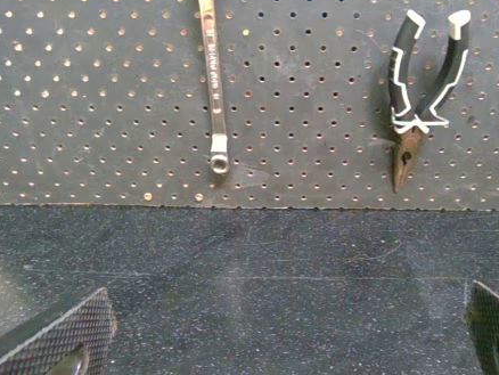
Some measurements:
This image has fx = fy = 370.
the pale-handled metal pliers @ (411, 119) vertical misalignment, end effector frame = Down by 0.026 metres.
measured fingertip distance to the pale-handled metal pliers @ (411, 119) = 0.255 metres.
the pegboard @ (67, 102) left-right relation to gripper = Left.
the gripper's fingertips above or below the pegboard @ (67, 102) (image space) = Below.
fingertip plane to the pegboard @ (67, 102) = 0.243 metres.
